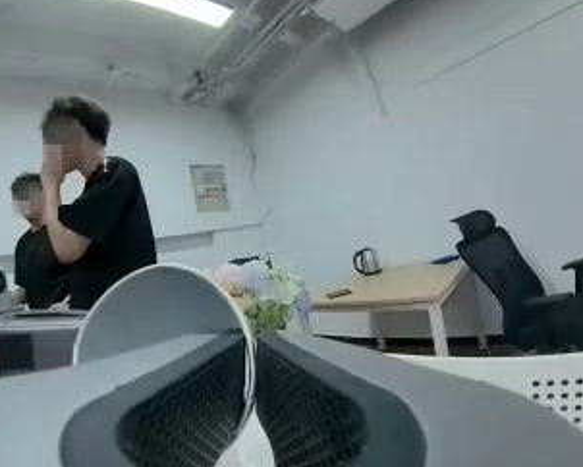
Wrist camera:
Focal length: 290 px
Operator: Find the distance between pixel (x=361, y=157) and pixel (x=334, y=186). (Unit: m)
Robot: 0.40 m
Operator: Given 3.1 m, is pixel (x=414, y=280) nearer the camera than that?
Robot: yes
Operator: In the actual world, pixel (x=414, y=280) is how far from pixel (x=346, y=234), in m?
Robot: 1.11 m
